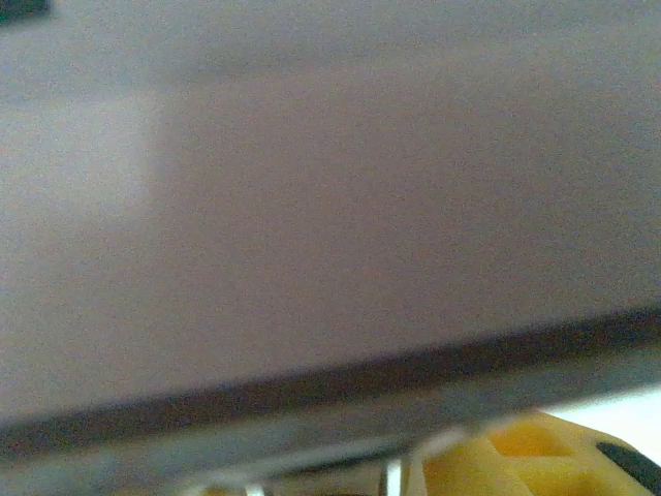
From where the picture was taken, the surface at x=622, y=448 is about 6.3 centimetres away.
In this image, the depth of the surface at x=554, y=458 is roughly 6.1 centimetres.
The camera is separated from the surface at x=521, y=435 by 7.1 centimetres.
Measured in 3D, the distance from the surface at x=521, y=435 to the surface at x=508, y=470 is 1.6 centimetres.
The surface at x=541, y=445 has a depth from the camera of 6.8 centimetres.
